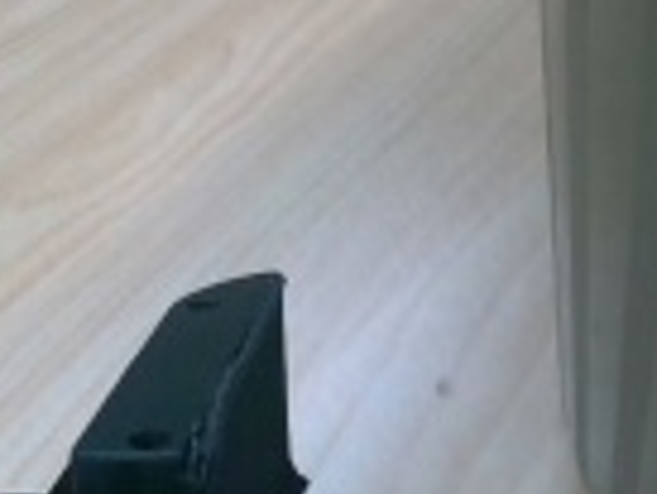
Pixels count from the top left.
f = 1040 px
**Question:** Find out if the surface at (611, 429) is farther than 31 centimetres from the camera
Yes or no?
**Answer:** no

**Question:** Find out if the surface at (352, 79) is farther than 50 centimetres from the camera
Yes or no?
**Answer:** no

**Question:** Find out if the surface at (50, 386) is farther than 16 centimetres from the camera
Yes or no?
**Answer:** yes

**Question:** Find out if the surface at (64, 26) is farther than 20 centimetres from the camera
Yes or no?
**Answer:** yes

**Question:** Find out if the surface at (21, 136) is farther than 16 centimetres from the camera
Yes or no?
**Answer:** yes

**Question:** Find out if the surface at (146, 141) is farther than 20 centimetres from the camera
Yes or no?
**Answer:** yes

